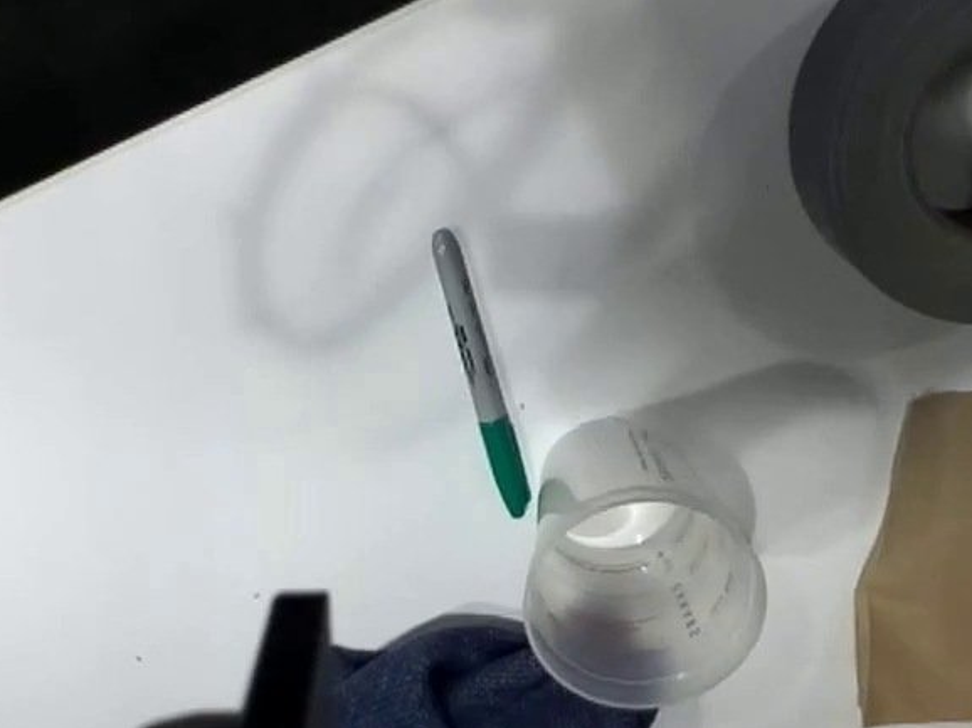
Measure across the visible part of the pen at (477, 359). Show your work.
Actual size ≈ 14.0 cm
Edge pixels: (441, 229), (521, 517)
Apparent size = √((521 - 441)² + (517 - 229)²) = 299 px
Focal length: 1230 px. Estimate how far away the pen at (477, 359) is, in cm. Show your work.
Depth = focal length · actual size / apparent size = 1230 · 14.0 / 299 = 57.6 cm
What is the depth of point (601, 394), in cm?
56.1
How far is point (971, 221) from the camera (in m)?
0.50
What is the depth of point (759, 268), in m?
0.54
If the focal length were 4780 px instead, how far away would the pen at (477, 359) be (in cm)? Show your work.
Depth = focal length · actual size / apparent size = 4780 · 14.0 / 299 = 223.8 cm
